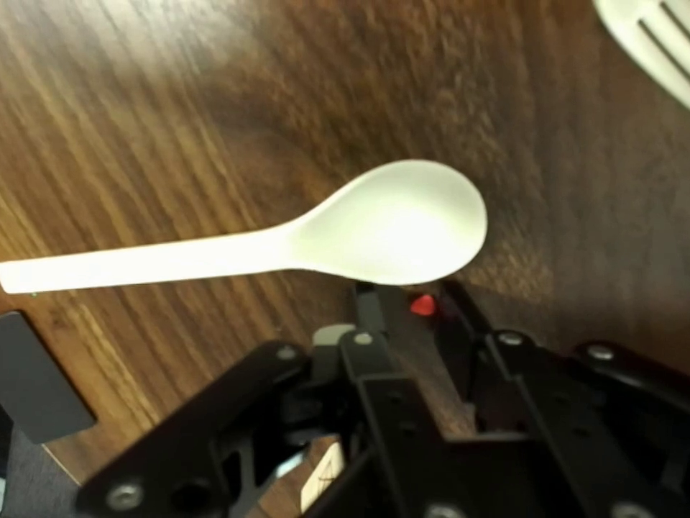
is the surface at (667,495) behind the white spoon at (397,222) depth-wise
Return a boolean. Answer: False
